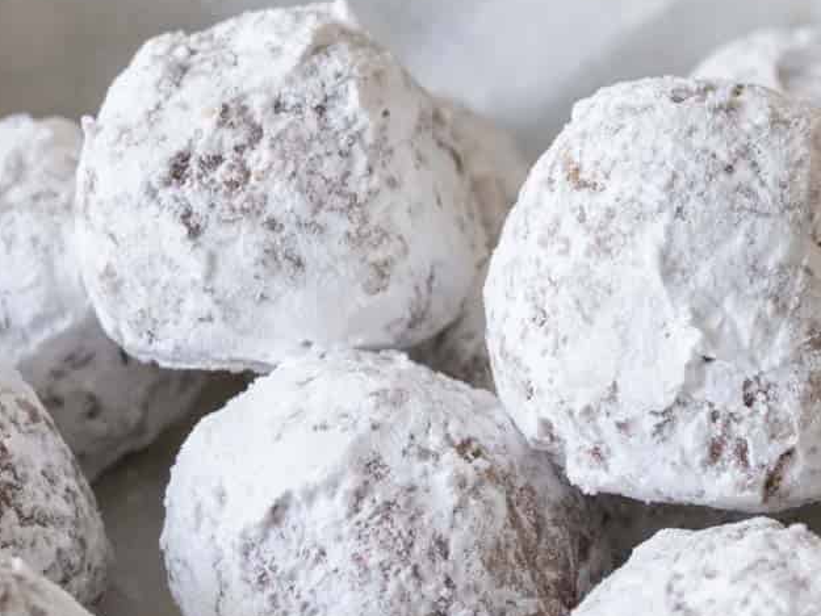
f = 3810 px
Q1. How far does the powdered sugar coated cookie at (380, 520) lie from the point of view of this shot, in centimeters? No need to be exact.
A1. 34 centimeters or so.

